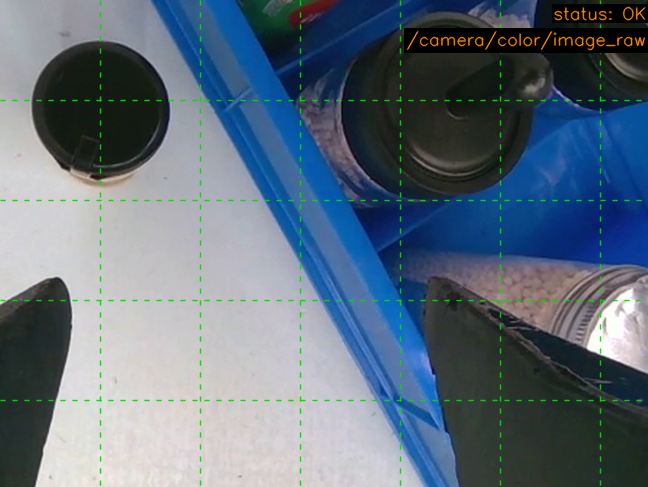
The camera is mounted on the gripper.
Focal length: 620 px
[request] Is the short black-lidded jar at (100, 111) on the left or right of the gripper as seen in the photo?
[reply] left
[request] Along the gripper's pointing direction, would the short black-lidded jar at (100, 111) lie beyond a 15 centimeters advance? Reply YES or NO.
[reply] NO
